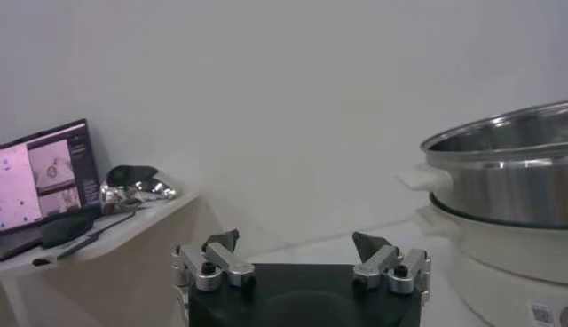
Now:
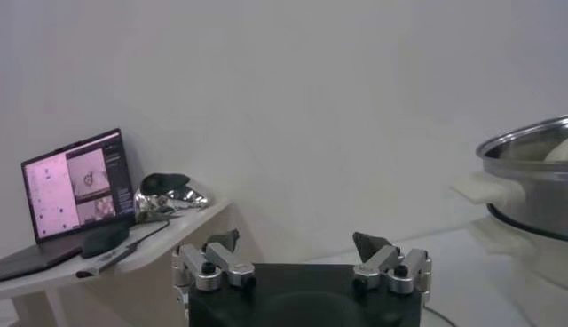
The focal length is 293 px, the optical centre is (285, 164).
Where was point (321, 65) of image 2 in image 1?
[289, 61]
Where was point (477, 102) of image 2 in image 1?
[433, 101]
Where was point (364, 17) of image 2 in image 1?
[330, 16]
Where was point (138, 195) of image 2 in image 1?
[104, 187]
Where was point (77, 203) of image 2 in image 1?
[39, 195]
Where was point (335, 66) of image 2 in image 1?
[302, 62]
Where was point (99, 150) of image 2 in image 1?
[64, 141]
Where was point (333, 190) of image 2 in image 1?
[299, 183]
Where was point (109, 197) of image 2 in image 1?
[74, 189]
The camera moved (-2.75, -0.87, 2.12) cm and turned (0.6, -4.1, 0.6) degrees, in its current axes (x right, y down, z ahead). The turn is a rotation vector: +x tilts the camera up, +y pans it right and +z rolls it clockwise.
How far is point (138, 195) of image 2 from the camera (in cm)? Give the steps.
Same point in image 1: (104, 187)
Lens distortion: small
Without the rotation = (104, 187) rotated by (-0.6, 4.1, -0.6) degrees = (132, 191)
Disparity in x = 132 - 138 = -6 px, too small to triangulate
Depth ≈ 71.4 cm
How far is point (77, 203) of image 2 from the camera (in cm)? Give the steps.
Same point in image 1: (39, 195)
Lens distortion: small
Without the rotation = (39, 195) rotated by (-0.6, 4.1, -0.6) degrees = (73, 199)
Disparity in x = 73 - 77 = -4 px, too small to triangulate
Depth ≈ 80.9 cm
